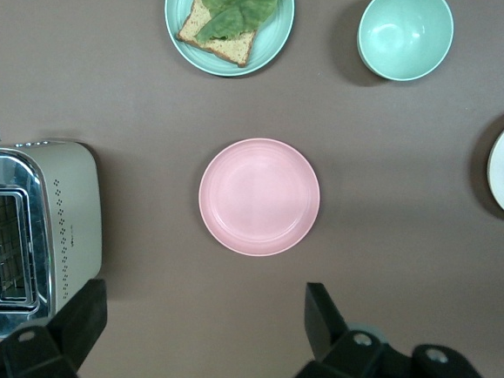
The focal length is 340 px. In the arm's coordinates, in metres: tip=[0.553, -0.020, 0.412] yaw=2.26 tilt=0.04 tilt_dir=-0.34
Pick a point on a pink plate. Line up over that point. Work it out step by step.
Pink plate: at (258, 194)
Going straight down, the gripper lands at: (230, 182)
Offset right in the picture ≈ 0.047 m
Offset up in the picture ≈ -0.021 m
Picture right, in the arm's axes = (cos(yaw), sin(yaw)) = (cos(2.26), sin(2.26)) = (-0.636, 0.772)
Picture up, in the arm's axes = (-sin(yaw), cos(yaw)) = (-0.772, -0.636)
Move = offset right · picture right + offset up · picture up = 0.047 · (-0.636, 0.772) + (-0.021) · (-0.772, -0.636) = (-0.014, 0.050) m
Goal = tip + move = (0.553, -0.020) + (-0.014, 0.050) = (0.539, 0.030) m
Length of the move = √((-0.014)² + 0.050²) = 0.052 m
Lined up already (within 0.02 m)? 0.052 ≥ 0.02, so no
